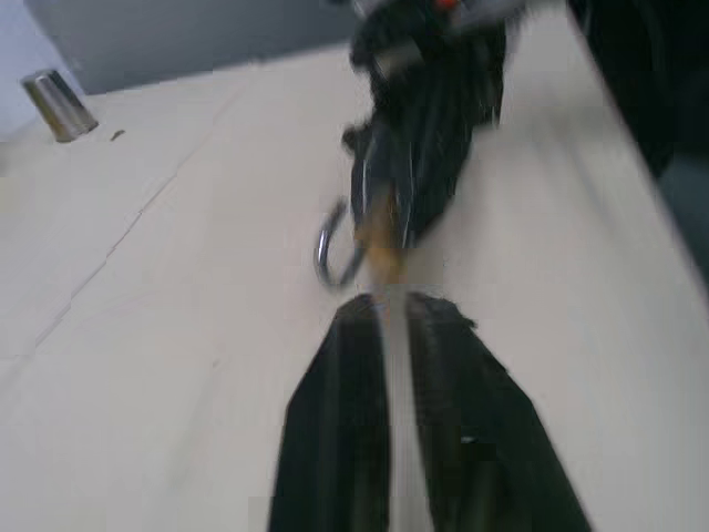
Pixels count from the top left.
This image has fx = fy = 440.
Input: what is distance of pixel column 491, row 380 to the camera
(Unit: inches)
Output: 2.7
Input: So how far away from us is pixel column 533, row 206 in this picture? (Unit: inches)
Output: 10.1
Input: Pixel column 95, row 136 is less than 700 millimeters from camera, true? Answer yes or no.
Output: yes
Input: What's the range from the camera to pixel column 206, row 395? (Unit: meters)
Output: 0.220
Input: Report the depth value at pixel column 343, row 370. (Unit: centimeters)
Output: 7.1
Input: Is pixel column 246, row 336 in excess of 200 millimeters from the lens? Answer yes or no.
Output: yes
